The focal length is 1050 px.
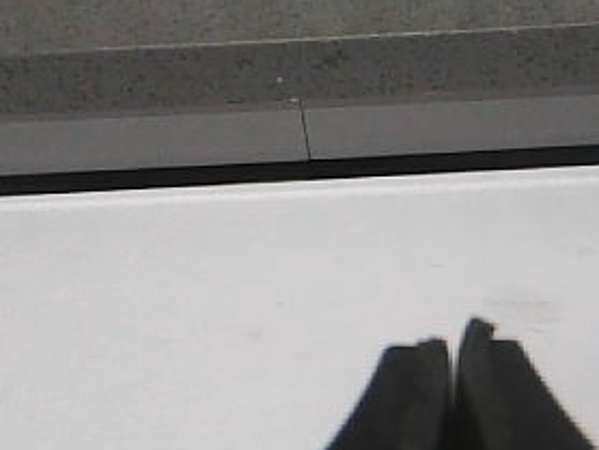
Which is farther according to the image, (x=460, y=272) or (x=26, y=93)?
(x=26, y=93)

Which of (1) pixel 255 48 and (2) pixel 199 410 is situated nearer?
(2) pixel 199 410

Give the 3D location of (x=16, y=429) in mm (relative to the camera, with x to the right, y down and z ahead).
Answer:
(-126, 91, 509)

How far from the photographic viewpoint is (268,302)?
0.56 metres

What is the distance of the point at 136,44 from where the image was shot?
0.61 m

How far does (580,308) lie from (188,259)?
216 mm

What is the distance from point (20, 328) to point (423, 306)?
205mm

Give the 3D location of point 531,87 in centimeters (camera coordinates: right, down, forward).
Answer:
(13.1, -7.8, 58.8)

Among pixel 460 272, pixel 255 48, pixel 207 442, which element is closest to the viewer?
pixel 207 442

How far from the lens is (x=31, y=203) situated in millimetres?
663

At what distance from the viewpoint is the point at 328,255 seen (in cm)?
58.2

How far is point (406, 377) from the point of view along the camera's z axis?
4.57 inches

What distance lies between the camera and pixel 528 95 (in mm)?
595

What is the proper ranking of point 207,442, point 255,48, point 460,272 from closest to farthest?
point 207,442, point 460,272, point 255,48

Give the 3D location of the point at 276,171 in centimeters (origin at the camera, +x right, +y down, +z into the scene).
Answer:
(-1.4, -3.3, 65.6)

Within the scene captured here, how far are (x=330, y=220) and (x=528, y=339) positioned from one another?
150 millimetres

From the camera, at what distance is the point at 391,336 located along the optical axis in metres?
0.52

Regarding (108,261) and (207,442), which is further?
(108,261)

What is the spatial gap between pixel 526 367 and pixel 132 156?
0.56 meters

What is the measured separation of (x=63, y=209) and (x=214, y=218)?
0.09 m

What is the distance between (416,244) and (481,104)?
94mm

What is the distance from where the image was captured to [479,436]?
0.332ft

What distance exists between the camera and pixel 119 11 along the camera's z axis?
25.48 inches
